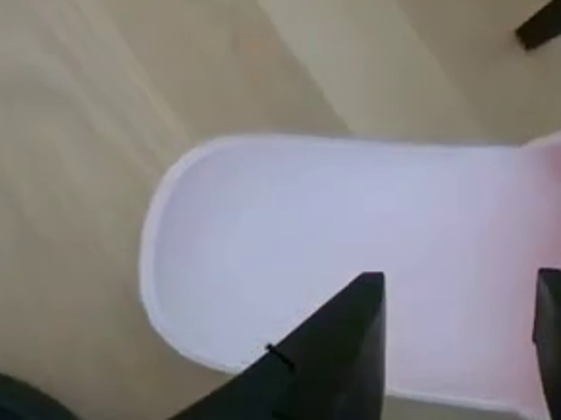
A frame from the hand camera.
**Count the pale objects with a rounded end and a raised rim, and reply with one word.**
One

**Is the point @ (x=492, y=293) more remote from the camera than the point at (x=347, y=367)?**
Yes.

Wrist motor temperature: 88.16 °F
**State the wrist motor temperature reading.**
88.16 °F

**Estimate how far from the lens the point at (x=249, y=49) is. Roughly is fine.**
0.25 m.

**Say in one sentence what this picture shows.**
A pale, shallow object with a rounded end and a raised rim lies on a light wood-look surface, with dark gripper fingers in front of it.

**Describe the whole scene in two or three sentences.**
A smooth, whitish object with a rounded end and a raised rim extends from the middle of the view to the right side, where it takes on a pinkish tint. It rests on a light brown surface that looks like wood. Dark gripper fingers reach in from the bottom and right, and other dark shapes are partly visible at the top right and bottom left corners.

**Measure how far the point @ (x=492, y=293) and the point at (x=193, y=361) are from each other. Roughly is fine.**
0.11 m.

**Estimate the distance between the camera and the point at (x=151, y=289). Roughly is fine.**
0.21 m.

